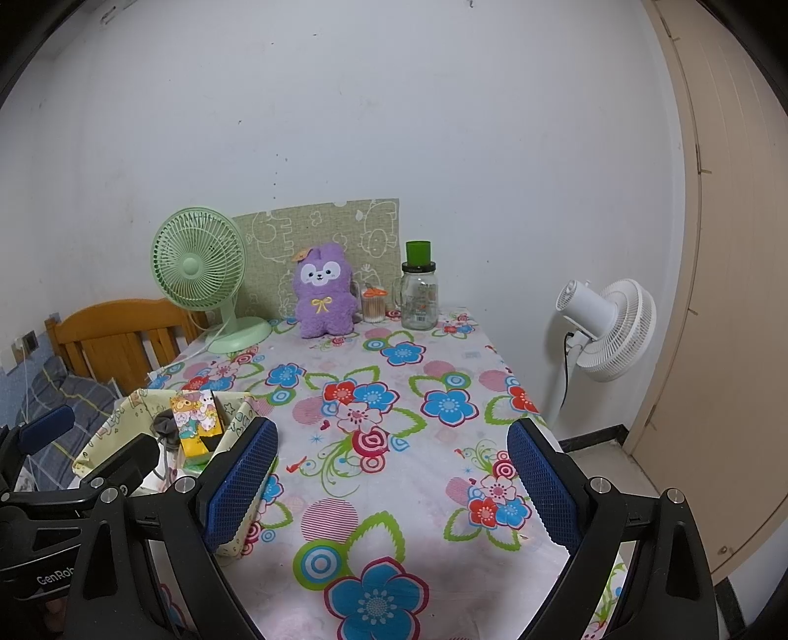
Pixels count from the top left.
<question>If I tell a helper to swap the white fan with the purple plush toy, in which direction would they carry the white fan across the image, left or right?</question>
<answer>Left</answer>
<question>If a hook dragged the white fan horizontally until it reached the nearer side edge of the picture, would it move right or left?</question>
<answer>Right</answer>
